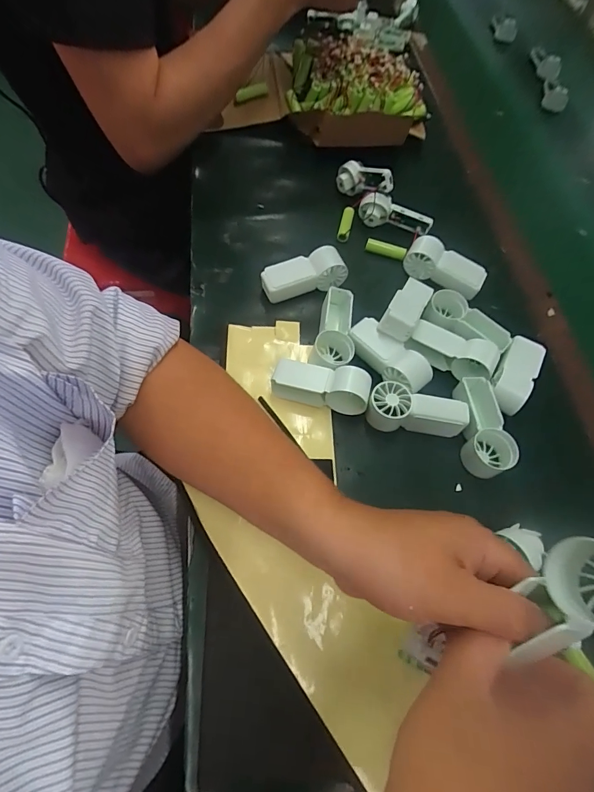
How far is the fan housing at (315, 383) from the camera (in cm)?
38.4
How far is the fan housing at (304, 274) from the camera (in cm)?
45.5
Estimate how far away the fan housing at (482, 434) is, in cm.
38.6
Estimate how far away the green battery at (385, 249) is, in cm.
50.5
